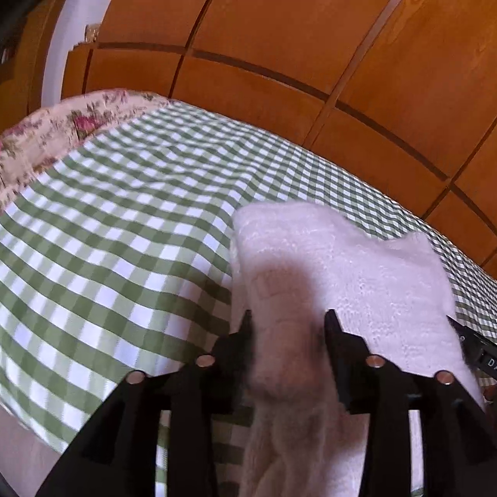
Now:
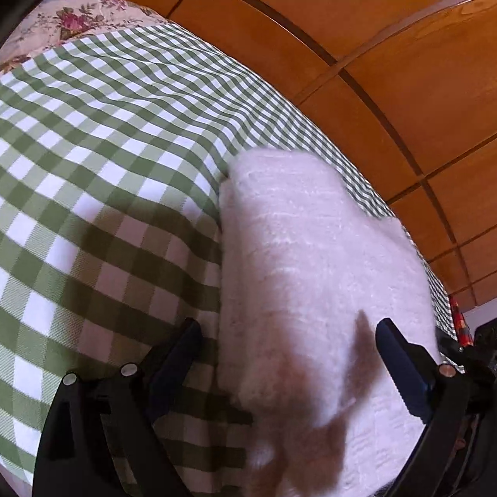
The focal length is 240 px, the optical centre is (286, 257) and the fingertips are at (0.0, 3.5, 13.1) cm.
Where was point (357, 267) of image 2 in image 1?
[350, 290]
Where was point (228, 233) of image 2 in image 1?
[235, 275]
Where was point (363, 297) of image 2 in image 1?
[355, 316]
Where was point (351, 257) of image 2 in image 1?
[344, 282]
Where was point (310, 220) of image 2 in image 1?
[301, 254]
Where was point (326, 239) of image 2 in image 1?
[316, 269]
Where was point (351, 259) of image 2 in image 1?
[343, 283]
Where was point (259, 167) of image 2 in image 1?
[256, 216]
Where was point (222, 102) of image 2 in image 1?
[230, 167]
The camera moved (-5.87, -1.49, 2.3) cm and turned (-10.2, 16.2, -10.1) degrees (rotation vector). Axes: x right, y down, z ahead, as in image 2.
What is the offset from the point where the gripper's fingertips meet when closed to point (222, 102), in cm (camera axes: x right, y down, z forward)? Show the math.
Same point in image 1: (230, 167)
Lens distortion: too large to triangulate
Depth by eye ≈ 24.4 cm
Right of the camera ≈ -7.9 cm
Down from the camera ≈ -19.2 cm
Offset = (right, down, depth) − fingertips = (-7.9, -19.2, 24.4) − (0.0, 3.5, 13.1) = (-7.9, -22.7, 11.3) cm
Between the fingers? no
